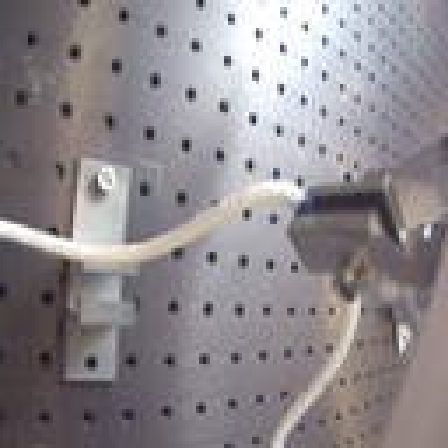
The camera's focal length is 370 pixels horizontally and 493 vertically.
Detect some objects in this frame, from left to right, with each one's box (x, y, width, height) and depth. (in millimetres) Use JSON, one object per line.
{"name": "grey metal bracket", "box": [63, 158, 73, 224], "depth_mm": 163}
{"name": "grey metal bracket", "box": [392, 318, 21, 39], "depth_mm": 371}

